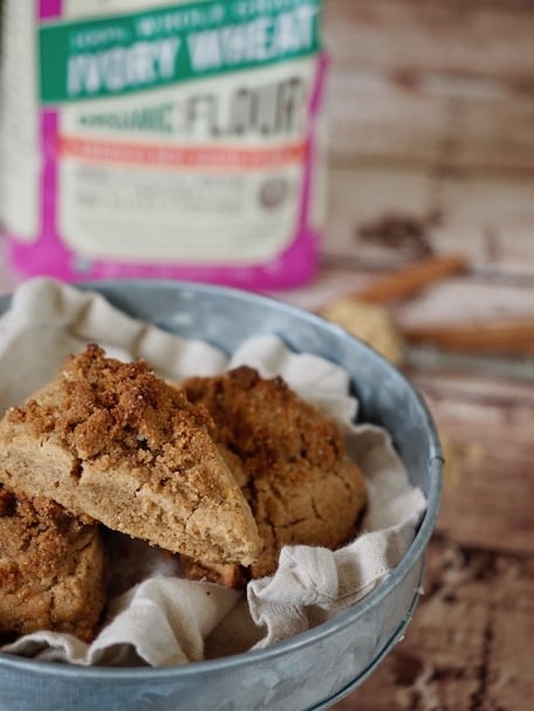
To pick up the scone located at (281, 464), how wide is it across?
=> 2.8 inches.
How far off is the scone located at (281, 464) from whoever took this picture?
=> 22.5 inches.
